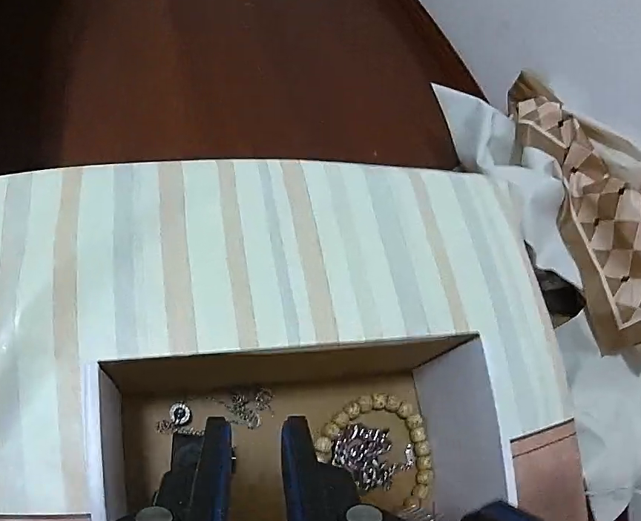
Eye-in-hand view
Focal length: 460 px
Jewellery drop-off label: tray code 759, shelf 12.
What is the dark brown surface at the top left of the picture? A polished wooden surface
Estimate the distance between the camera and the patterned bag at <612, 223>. 66.0 cm
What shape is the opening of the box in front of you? The box has a rectangular opening.
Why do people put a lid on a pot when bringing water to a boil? A lid traps heat so the water boils faster.
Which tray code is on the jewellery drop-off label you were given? The tray code is 759.
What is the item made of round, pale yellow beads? A beaded bracelet
